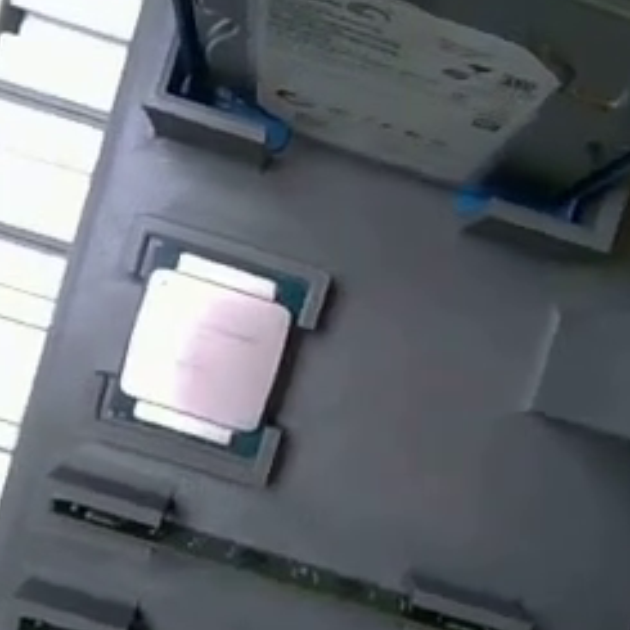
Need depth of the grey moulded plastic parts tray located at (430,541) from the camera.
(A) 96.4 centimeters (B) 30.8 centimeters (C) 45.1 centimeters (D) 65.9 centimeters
(B)

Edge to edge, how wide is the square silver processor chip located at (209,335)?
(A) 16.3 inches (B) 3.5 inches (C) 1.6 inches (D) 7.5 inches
(C)

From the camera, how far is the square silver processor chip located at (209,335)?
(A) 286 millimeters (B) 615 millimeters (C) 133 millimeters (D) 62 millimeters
(A)

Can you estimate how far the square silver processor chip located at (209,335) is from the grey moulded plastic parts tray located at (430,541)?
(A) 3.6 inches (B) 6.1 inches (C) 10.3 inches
(A)

